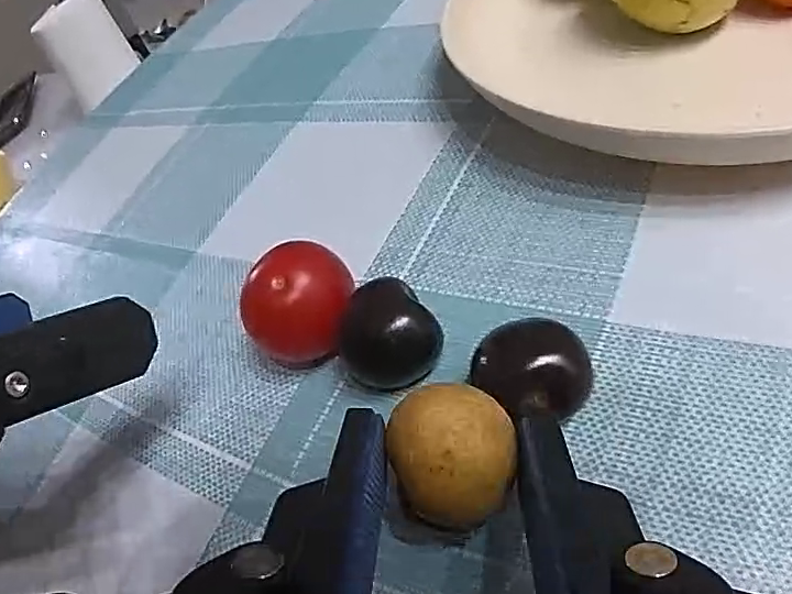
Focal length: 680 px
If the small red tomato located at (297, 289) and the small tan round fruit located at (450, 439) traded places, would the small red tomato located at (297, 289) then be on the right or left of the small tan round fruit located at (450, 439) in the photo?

right

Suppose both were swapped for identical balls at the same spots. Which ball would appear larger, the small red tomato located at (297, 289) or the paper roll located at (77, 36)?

the small red tomato

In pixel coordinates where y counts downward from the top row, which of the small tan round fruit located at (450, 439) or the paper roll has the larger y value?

the small tan round fruit

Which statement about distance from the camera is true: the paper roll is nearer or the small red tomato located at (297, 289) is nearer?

the small red tomato is nearer

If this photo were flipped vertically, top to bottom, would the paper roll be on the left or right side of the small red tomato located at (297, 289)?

left

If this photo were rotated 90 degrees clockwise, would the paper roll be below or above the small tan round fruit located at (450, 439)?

above

